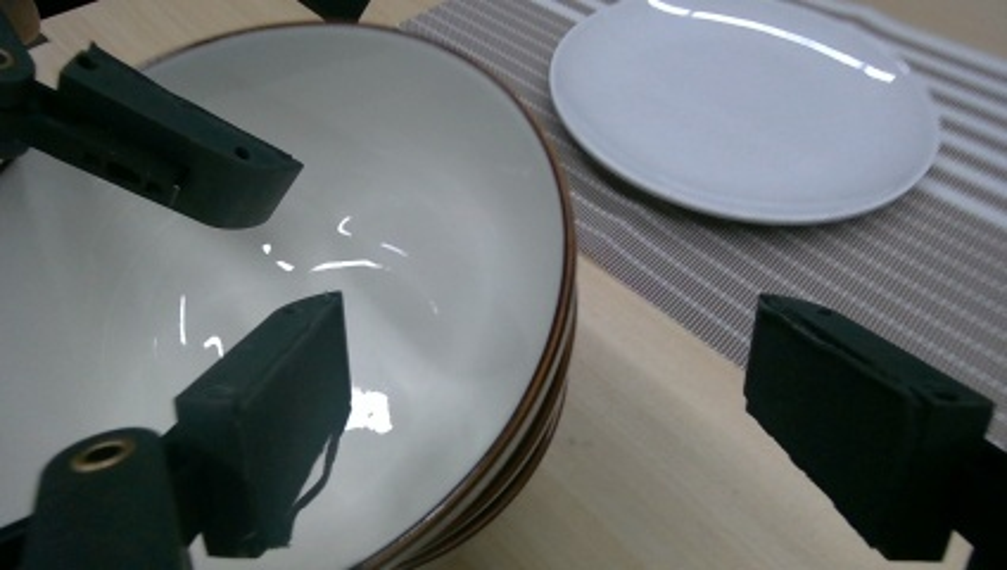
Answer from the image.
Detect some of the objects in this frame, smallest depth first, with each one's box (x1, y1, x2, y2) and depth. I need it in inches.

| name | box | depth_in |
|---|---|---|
| gray striped placemat | [404, 0, 1007, 444] | 9.0 |
| white plate | [551, 0, 938, 223] | 11.3 |

